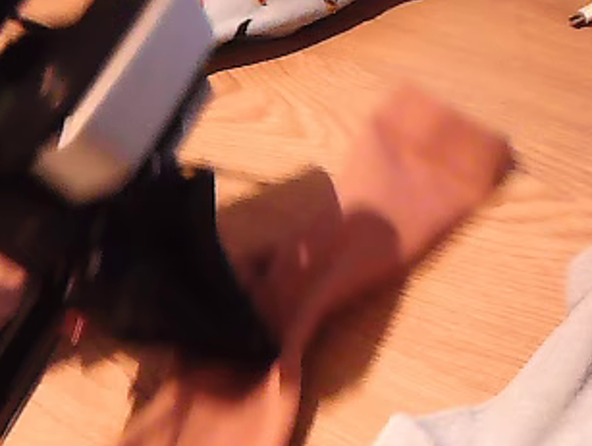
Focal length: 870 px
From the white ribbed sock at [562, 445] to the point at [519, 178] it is 15.9 cm.
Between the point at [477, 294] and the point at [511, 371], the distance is 4.2 cm.
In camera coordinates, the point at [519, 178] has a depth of 41.2 cm.
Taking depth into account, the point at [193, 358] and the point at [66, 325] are 7.5 cm apart.
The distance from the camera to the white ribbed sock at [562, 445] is 28.7 cm.
